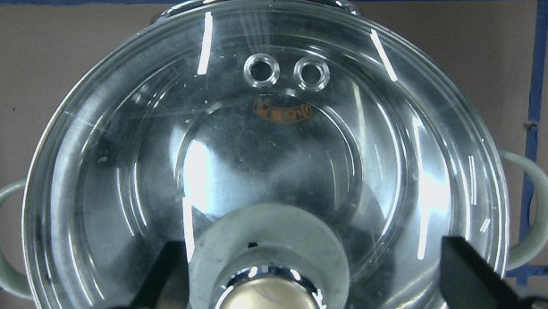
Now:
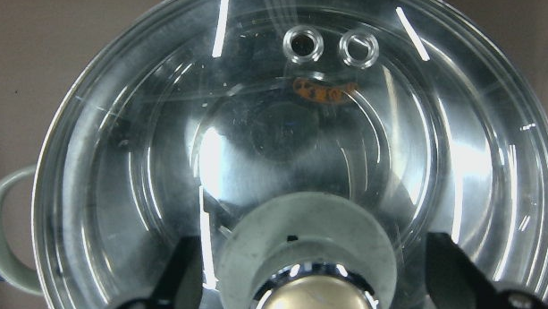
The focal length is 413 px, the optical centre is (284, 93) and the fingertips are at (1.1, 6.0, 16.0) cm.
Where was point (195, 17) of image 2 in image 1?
[168, 45]
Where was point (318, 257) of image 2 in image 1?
[270, 261]
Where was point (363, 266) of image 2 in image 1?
[317, 270]
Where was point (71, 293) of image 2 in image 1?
[59, 297]
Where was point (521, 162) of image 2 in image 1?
[472, 175]
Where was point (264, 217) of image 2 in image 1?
[227, 225]
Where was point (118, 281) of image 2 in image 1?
[103, 285]
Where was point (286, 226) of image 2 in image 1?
[247, 233]
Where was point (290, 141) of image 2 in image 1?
[267, 154]
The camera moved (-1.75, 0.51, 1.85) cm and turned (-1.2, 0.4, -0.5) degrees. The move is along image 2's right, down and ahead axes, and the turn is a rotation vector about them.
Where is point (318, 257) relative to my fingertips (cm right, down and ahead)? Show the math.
Same point in image 1: (270, 261)
Lens distortion: small
Without the rotation = (270, 261) rotated by (1.2, -0.4, 0.5) degrees = (266, 251)
Disparity in x = 266 - 318 = -52 px
Pixels from centre = 266 - 284 = -18 px
Depth = (focal length × move right - pixels from centre × move ahead) / disparity = (413 × (-1.75) - (-18) × 1.85) / (-52) = (-722.75 - (-33.3)) / (-52) = -689.45 / (-52) = 13.3 cm
Right of the camera = (x - centre x) × depth / focal length = (318 - 284) × 13.3 / 413 = 1.1 cm
Down from the camera = (y - centre y) × depth / focal length = (257 - 93) × 13.3 / 413 = 5.3 cm
From the fingertips = (right, down, depth) - fingertips = (1.1, 5.3, 13.3) - (1.1, 6.0, 16.0) = (0.0, -0.7, -2.7) cm
Between the fingers? maybe
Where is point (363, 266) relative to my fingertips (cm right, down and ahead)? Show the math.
Same point in image 1: (317, 270)
Lens distortion: small
Without the rotation = (317, 270) rotated by (1.2, -0.4, 0.5) degrees = (312, 260)
Disparity in x = 312 - 363 = -51 px
Pixels from centre = 312 - 284 = 28 px
Depth = (focal length × move right - pixels from centre × move ahead) / disparity = (413 × (-1.75) - 28 × 1.85) / (-51) = (-722.75 - 51.8) / (-51) = -774.55 / (-51) = 15.2 cm
Right of the camera = (x - centre x) × depth / focal length = (363 - 284) × 15.2 / 413 = 2.9 cm
Down from the camera = (y - centre y) × depth / focal length = (266 - 93) × 15.2 / 413 = 6.4 cm
From the fingertips = (right, down, depth) - fingertips = (2.9, 6.4, 15.2) - (1.1, 6.0, 16.0) = (1.8, 0.4, -0.8) cm
Between the fingers? yes
